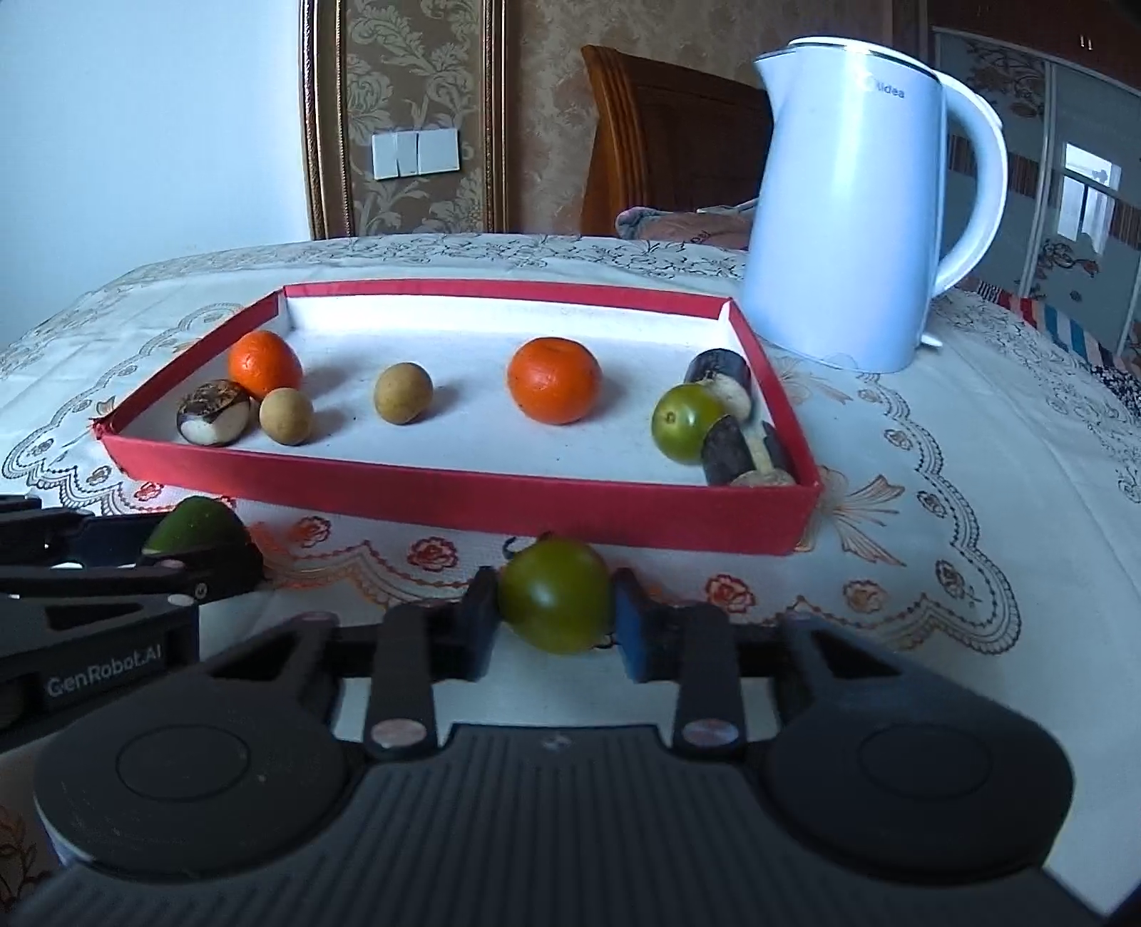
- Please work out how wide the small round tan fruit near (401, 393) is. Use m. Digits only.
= 0.030
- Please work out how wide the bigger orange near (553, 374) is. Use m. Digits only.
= 0.043
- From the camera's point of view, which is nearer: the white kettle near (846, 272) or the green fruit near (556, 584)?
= green fruit
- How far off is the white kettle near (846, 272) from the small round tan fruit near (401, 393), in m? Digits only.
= 0.288
